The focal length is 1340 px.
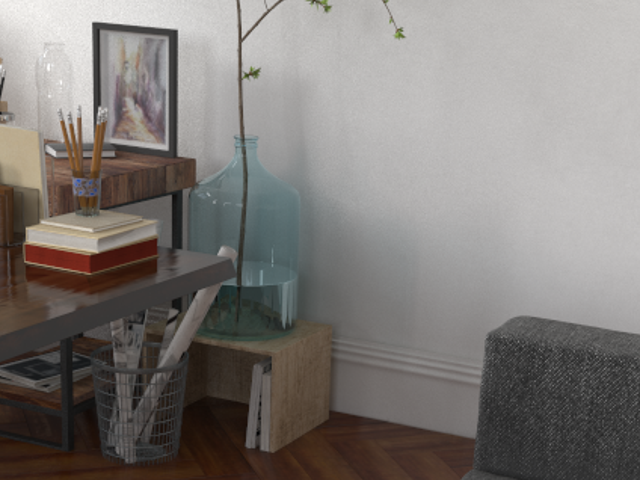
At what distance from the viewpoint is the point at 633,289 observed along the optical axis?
12.0 feet

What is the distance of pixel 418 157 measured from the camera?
154 inches

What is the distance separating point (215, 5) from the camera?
413cm

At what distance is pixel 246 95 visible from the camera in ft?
13.6

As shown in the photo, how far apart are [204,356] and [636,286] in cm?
137

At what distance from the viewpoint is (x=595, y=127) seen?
364cm

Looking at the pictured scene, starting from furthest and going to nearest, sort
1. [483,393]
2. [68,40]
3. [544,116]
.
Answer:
[68,40] → [544,116] → [483,393]

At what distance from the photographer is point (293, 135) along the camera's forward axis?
4086mm

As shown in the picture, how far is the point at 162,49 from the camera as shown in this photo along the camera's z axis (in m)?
4.02

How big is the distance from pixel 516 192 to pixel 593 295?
36cm

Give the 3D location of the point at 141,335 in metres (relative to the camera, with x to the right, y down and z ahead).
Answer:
(-0.49, 0.27, 3.77)

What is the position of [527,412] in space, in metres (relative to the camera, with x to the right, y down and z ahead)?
(0.42, 0.35, 2.68)

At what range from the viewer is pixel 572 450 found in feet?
8.68

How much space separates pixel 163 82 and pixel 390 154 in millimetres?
696

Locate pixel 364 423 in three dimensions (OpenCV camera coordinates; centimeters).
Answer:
(13, 56, 404)

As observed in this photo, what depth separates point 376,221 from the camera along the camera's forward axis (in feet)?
13.1

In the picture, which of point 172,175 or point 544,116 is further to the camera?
point 172,175

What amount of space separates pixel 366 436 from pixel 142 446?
65cm

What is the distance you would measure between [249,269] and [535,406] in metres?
1.28

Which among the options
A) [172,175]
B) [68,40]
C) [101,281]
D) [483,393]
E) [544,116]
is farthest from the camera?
[68,40]

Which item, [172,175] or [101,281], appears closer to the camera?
[101,281]

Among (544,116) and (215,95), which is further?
(215,95)

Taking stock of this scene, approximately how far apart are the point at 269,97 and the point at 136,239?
1.47 meters
